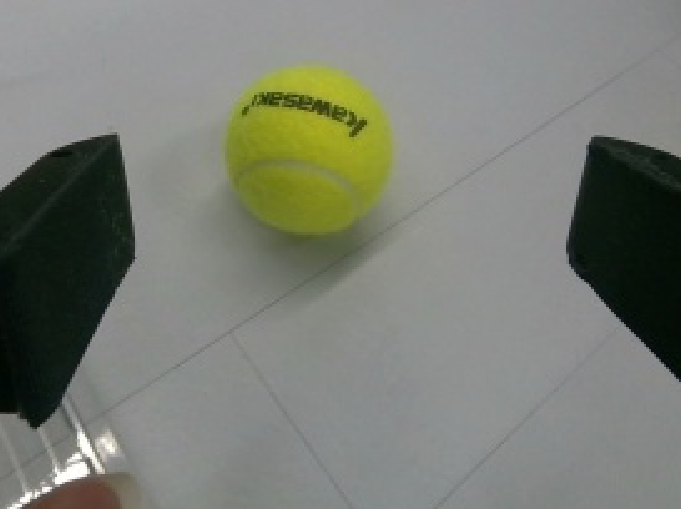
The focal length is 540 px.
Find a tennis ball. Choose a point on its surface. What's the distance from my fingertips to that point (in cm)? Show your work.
Where the fingertips would meet: at (340, 188), depth ≈ 10.8 cm
Tennis ball: at (308, 135), depth ≈ 18.6 cm
Forward = object depth − fingertip depth = 18.6 − 10.8 = 7.8 cm
Right of the fingertips ≈ -0.8 cm
Down from the fingertips ≈ -2.1 cm
Distance = √(forward² + right² + down²) = √(7.8² + (-0.8)² + (-2.1)²) = 8.1 cm
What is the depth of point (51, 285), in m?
0.074
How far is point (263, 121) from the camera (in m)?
0.191
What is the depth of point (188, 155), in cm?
24.6
